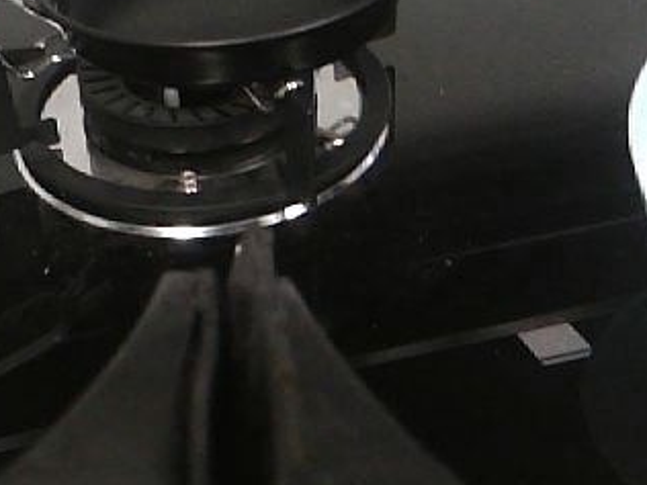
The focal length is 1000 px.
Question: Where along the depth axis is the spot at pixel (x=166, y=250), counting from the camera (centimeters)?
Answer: about 40.0 cm

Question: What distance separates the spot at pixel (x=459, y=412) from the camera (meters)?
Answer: about 0.342 m

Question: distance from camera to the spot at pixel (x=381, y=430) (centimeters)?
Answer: about 8.5 cm

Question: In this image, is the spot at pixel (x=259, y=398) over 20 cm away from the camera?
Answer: no

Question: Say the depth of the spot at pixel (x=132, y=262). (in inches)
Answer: about 15.6 in

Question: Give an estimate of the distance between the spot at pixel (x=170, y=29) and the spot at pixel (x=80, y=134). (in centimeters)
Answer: about 6.3 cm

